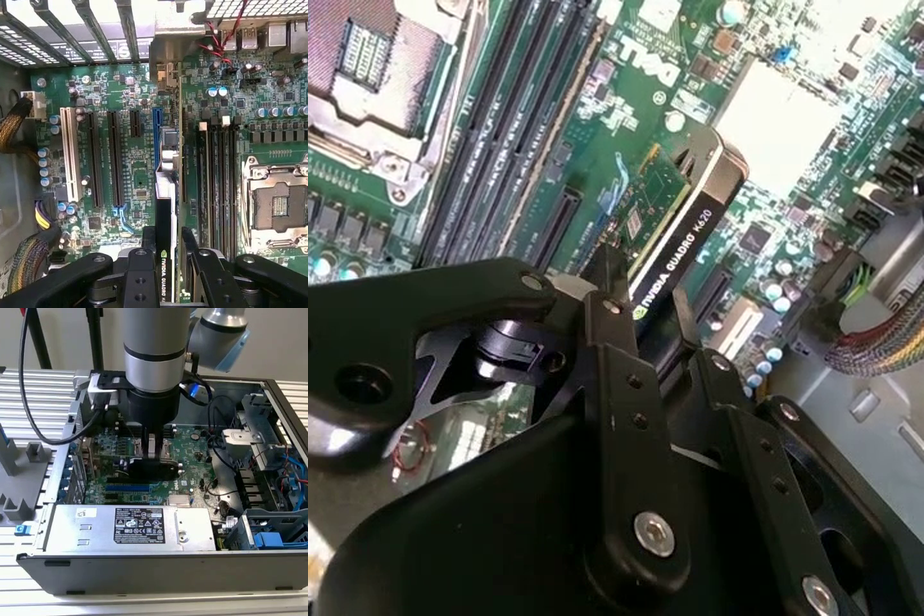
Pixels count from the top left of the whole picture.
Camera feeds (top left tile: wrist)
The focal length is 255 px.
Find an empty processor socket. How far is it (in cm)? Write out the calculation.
Pixel: (278, 205)
Endpoints: (279, 247), (281, 164)
Size in pixels = √((281 - 279)² + (247 - 164)²) = 83 px
Actual size ≈ 8.3 cm
Depth = focal length × actual size / size in pixels = 255 × 8.3 / 83 = 25.5 cm
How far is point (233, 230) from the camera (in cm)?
24.8
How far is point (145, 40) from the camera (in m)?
0.179
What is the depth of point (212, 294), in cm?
7.9
